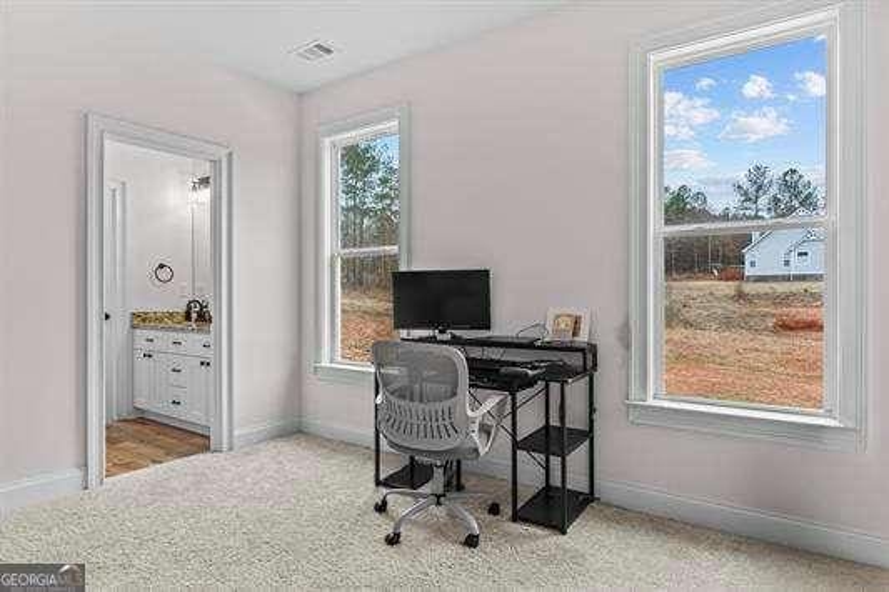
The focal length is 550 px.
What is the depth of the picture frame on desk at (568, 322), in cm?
311.8
